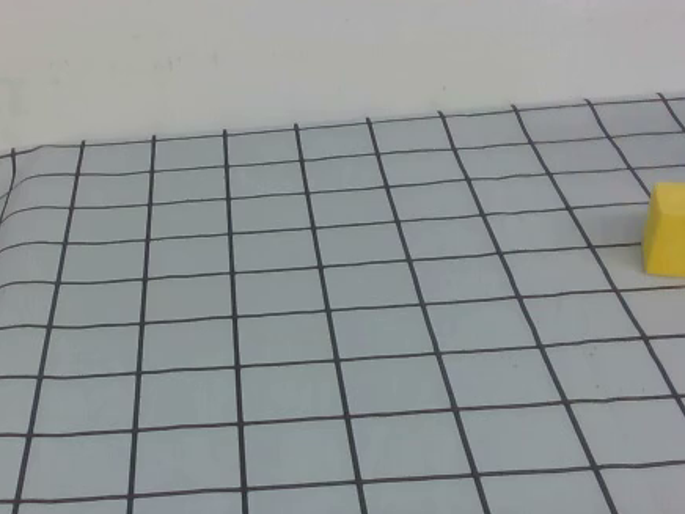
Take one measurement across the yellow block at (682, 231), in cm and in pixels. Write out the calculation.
Actual size ≈ 5.1 cm
Edges: (682, 184), (682, 275)
Size in the image = 275 − 184 = 91 px
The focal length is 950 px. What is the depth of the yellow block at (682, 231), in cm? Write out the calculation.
Distance from the camera = focal length × actual size / size in the image = 950 × 5.1 / 91 = 53.2 cm
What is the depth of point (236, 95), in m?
0.69
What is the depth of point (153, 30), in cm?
65.6
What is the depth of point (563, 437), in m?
0.45
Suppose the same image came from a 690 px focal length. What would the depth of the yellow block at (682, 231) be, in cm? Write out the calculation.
Distance from the camera = focal length × actual size / size in the image = 690 × 5.1 / 91 = 38.7 cm
